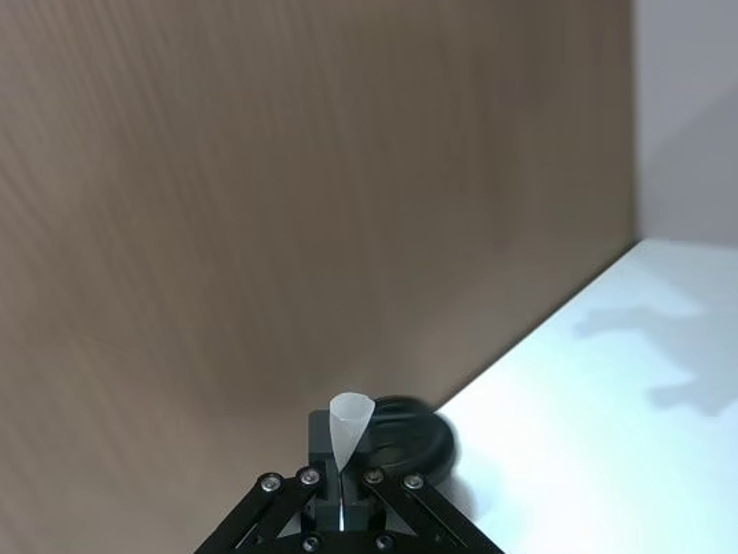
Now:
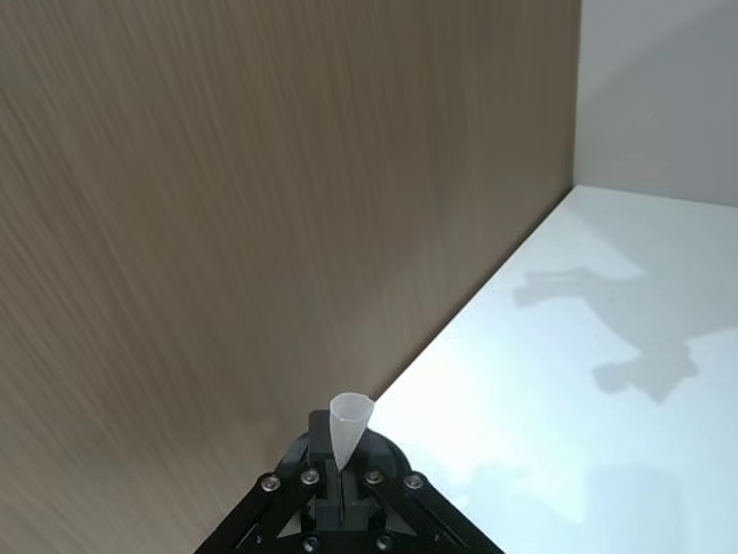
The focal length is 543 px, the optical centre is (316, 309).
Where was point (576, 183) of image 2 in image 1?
[642, 237]
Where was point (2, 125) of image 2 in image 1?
[168, 136]
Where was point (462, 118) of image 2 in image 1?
[519, 165]
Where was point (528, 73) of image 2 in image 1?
[584, 132]
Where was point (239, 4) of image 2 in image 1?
[333, 65]
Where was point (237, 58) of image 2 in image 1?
[329, 102]
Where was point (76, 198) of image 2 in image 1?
[208, 192]
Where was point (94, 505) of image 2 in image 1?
[193, 441]
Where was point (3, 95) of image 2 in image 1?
[171, 116]
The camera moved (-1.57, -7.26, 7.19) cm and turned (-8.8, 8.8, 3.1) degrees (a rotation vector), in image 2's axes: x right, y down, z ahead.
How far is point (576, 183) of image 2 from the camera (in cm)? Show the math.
In image 1: (642, 237)
Lens distortion: small
With the camera's turn undone = (642, 237) rotated by (8.8, -8.8, -3.1) degrees = (540, 144)
Parallax in y = 144 − 183 = -39 px
Pixels from centre = 144 − 309 = -165 px
Depth = (focal length × move down − pixels from centre × move ahead) ÷ parallax = (543 × (-7.26) − (-165) × 7.19) ÷ (-39) = (-3942.18 − (-1186.35)) ÷ (-39) = -2755.83 ÷ (-39) = 70.7 cm
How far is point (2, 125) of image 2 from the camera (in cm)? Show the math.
In image 1: (168, 136)
Lens distortion: small
With the camera's turn undone = (168, 136) rotated by (8.8, -8.8, -3.1) degrees = (47, 37)
Parallax in y = 37 − 125 = -88 px
Pixels from centre = 37 − 309 = -272 px
Depth = (focal length × move down − pixels from centre × move ahead) ÷ parallax = (543 × (-7.26) − (-272) × 7.19) ÷ (-88) = (-3942.18 − (-1955.68)) ÷ (-88) = -1986.5 ÷ (-88) = 22.6 cm
